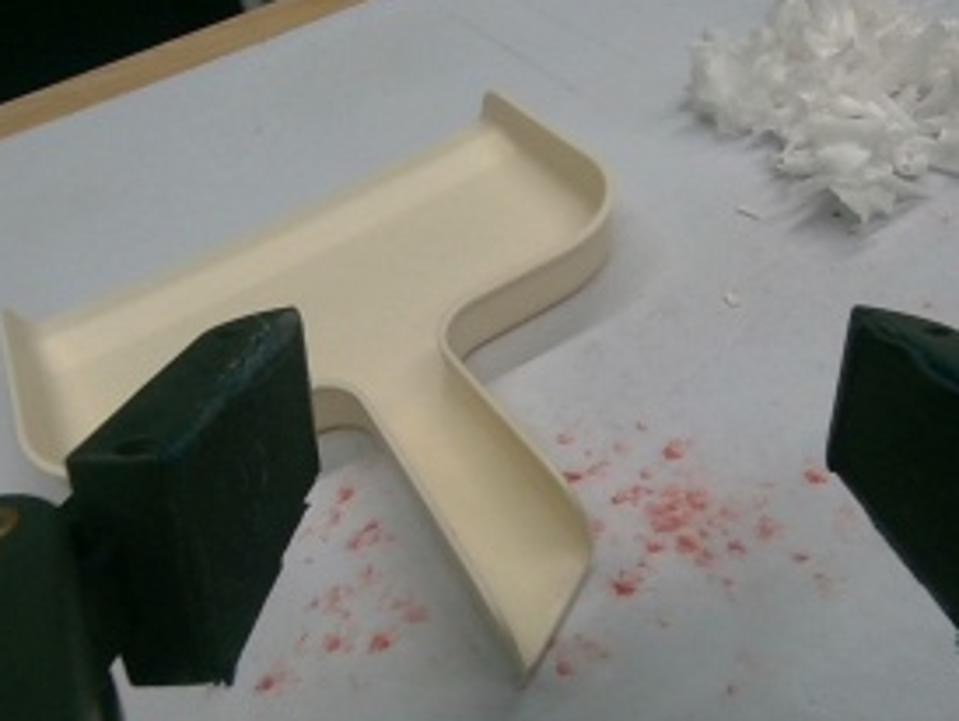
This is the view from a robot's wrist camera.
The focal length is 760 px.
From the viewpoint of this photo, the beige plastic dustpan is 0.237 metres away.
